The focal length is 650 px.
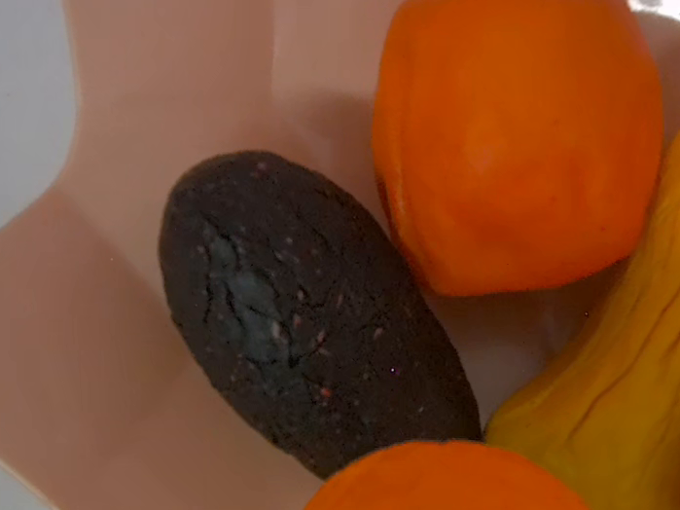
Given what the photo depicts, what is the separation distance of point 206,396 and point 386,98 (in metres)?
0.08

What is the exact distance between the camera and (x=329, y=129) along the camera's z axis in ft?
0.65

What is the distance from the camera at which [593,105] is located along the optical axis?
13.2 centimetres

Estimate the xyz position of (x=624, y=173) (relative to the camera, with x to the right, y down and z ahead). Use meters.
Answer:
(0.062, -0.017, 0.136)

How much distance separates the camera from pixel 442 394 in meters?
0.15

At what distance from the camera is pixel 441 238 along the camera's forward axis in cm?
14.5

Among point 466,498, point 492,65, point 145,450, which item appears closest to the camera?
point 466,498

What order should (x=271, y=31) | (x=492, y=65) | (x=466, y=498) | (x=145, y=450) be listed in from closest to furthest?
(x=466, y=498)
(x=492, y=65)
(x=145, y=450)
(x=271, y=31)

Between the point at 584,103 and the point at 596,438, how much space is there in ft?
0.22

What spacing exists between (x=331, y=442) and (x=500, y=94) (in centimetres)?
7.8

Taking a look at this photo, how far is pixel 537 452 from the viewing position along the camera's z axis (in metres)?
0.14

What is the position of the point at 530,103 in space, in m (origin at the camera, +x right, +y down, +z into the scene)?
(0.040, -0.029, 0.133)

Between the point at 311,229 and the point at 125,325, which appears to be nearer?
the point at 311,229

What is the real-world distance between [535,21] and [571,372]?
0.239ft

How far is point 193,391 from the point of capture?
175 mm

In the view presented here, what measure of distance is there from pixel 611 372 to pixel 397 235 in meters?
0.06

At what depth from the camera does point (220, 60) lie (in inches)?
7.34

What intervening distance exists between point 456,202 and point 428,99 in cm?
2.1

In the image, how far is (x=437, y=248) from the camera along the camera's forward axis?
14.7 cm

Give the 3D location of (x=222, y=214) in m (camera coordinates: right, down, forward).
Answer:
(-0.023, -0.007, 0.142)

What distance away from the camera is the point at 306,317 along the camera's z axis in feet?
0.45

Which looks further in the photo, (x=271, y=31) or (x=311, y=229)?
(x=271, y=31)
